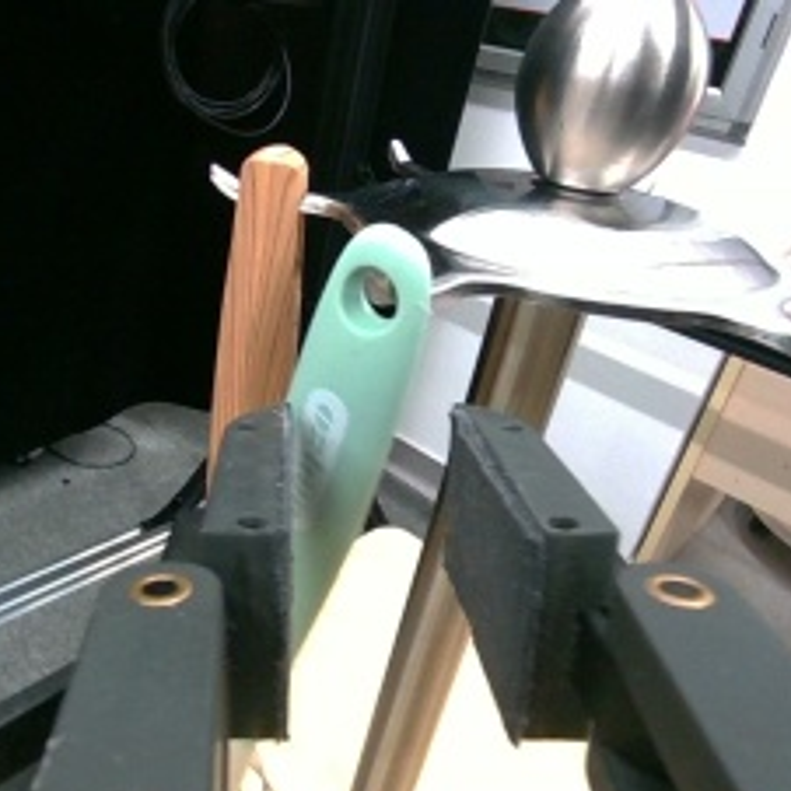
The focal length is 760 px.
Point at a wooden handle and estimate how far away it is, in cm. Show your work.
Location: (253, 348)
Endpoints: (221, 308), (298, 317)
Apparent size = √((298 − 221)² + (317 − 308)²) = 78 px
True size ≈ 1.7 cm
Distance from the camera = focal length × true size / apparent size = 760 × 1.7 / 78 = 16.6 cm
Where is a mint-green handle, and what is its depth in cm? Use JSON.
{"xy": [362, 344], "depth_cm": 11.2}
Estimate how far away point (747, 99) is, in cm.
117.6
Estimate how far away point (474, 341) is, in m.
1.67
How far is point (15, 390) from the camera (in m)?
1.46
